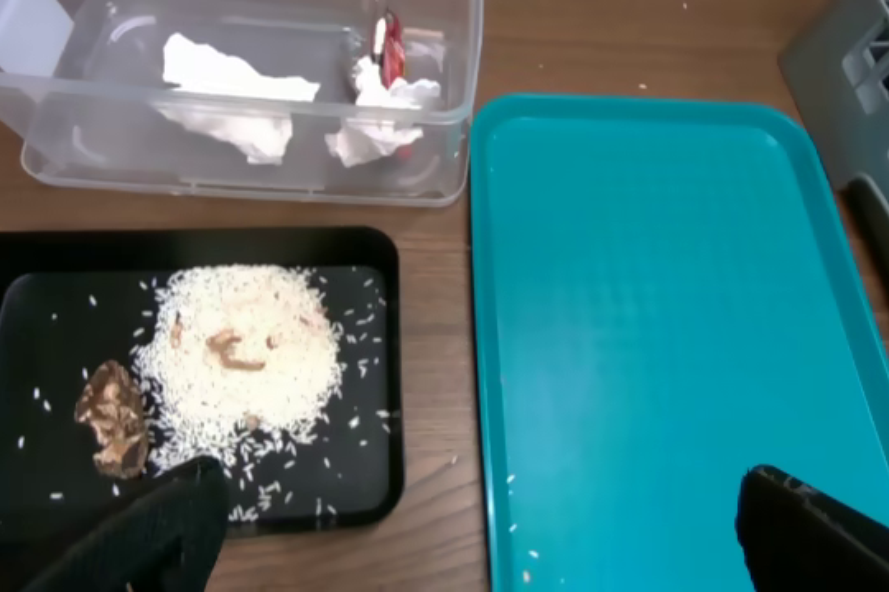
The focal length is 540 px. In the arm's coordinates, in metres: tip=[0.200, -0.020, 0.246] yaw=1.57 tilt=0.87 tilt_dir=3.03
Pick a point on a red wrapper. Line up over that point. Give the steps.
Red wrapper: pixel (389, 40)
Going straight down, the gripper lands at: (430, 514)
Error right in the image ≈ -0.048 m
Error up in the image ≈ 0.334 m
Image right, in the arm's axes = (cos(yaw), sin(yaw)) = (cos(1.57), sin(1.57)) = (0.001, 1.000)
Image up, in the arm's axes = (-sin(yaw), cos(yaw)) = (-1.000, 0.001)
Move = error right * image right + error up * image up = -0.048 * (0.001, 1.000) + 0.334 * (-1.000, 0.001) = (-0.334, -0.048) m
New position = tip + move = (0.200, -0.020) + (-0.334, -0.048) = (-0.134, -0.068) m
Length of the move = sqrt((-0.334)^2 + (-0.048)^2) = 0.337 m
Lined up already (within 0.02 m)? 0.337 >= 0.02, so no
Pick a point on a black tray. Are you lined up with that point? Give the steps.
Black tray: pixel (5, 262)
Going straight down, the gripper lands at: (430, 514)
Error right in the image ≈ -0.279 m
Error up in the image ≈ 0.147 m
Image right, in the arm's axes = (cos(yaw), sin(yaw)) = (cos(1.57), sin(1.57)) = (0.001, 1.000)
Image up, in the arm's axes = (-sin(yaw), cos(yaw)) = (-1.000, 0.001)
Move = error right * image right + error up * image up = -0.279 * (0.001, 1.000) + 0.147 * (-1.000, 0.001) = (-0.147, -0.279) m
New position = tip + move = (0.200, -0.020) + (-0.147, -0.279) = (0.053, -0.299) m
Length of the move = sqrt((-0.147)^2 + (-0.279)^2) = 0.315 m
Lined up (within 0.02 m)? 0.315 >= 0.02, so no
